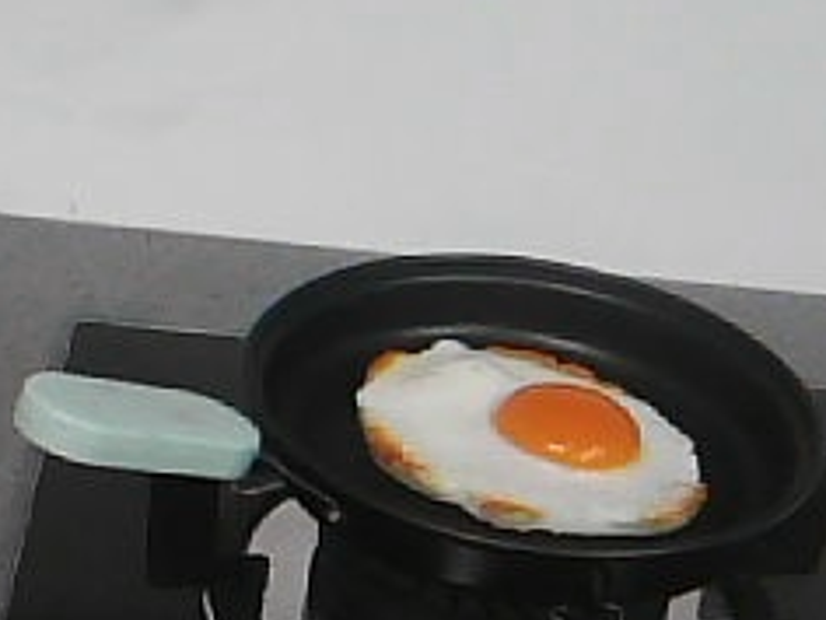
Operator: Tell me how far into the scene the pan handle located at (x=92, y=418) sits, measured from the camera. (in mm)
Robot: The camera is 392 millimetres from the pan handle located at (x=92, y=418).
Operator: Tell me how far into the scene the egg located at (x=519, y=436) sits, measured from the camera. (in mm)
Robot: The camera is 485 millimetres from the egg located at (x=519, y=436).
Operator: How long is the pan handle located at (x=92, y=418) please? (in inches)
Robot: It's 2.4 inches long.
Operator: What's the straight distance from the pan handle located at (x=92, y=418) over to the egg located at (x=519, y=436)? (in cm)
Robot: Close to 14.5 centimetres.
